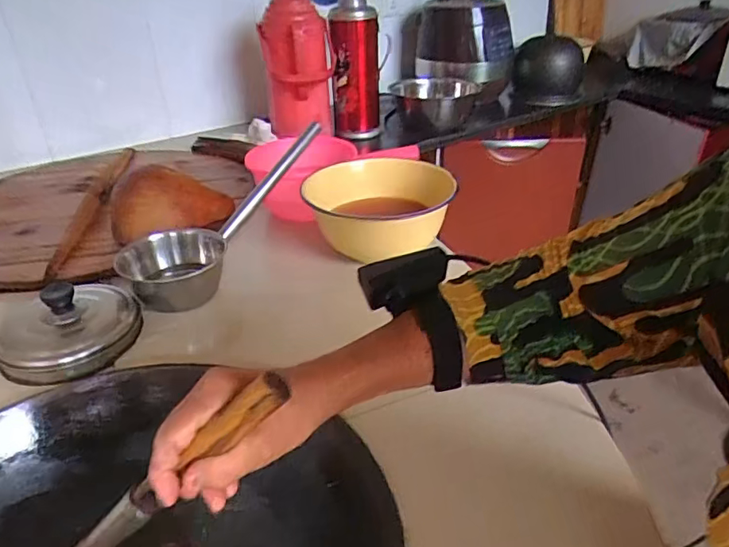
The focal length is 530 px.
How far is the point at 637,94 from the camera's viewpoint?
183.3cm

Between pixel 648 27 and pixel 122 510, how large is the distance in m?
2.22

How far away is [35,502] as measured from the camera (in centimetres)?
57.2

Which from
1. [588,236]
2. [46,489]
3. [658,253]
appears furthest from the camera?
[46,489]

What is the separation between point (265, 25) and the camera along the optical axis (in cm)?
127.9

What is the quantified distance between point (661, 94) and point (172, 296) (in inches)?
70.53

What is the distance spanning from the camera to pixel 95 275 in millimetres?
837

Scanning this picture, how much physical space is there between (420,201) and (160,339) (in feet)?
1.69

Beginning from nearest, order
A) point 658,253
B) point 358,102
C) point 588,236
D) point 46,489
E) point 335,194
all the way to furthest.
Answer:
1. point 658,253
2. point 588,236
3. point 46,489
4. point 335,194
5. point 358,102

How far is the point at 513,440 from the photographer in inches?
22.69

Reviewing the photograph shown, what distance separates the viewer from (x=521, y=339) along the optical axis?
1.283 feet

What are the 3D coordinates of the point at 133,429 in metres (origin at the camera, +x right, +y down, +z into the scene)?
(-0.275, 0.187, 0.632)

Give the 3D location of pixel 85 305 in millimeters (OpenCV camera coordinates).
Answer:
(-381, 44, 724)

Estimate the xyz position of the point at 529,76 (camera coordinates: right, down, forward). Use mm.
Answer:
(540, -643, 1730)

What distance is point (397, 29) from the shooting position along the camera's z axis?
169.2 cm

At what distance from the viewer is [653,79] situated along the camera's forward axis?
1.86 m

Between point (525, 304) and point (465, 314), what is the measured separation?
0.04 m

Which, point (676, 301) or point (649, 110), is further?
point (649, 110)

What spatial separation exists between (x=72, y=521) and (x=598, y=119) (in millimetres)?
1876

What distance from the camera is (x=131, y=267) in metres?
0.78

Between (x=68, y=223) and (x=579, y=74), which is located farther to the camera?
(x=579, y=74)

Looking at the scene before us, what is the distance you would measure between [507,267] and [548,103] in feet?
5.01

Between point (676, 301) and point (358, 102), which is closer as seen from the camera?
point (676, 301)
